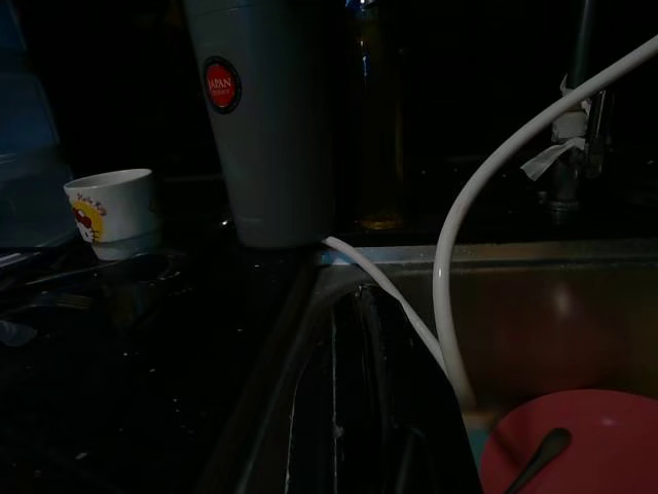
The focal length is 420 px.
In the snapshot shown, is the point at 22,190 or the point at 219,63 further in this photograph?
the point at 22,190

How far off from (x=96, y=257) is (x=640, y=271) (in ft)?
1.792

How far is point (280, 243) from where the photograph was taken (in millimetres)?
426

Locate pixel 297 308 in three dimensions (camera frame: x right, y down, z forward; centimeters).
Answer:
(-2.6, 5.7, 36.0)

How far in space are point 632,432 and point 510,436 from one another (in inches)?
4.21

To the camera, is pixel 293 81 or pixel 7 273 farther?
pixel 7 273

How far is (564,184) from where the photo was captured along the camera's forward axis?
1.382 ft

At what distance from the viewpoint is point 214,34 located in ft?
1.175

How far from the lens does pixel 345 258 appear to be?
1.455 feet

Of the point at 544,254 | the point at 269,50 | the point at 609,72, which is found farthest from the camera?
the point at 544,254

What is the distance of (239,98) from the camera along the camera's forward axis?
1.217 ft

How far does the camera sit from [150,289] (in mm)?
370

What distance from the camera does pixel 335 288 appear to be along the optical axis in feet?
1.347

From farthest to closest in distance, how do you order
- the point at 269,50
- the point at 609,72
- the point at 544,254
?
the point at 544,254, the point at 269,50, the point at 609,72

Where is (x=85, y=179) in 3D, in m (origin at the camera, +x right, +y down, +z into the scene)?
(-0.273, -0.070, 0.467)

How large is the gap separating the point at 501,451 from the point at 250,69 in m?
0.439

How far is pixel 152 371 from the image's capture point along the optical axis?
0.863 feet

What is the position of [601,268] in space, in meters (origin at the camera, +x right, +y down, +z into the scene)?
(0.261, 0.025, 0.393)

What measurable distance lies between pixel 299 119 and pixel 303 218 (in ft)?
0.318

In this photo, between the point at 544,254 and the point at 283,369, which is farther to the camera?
the point at 544,254

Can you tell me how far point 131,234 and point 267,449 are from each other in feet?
0.948

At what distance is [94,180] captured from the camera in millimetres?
468

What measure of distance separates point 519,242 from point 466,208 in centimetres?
16.3
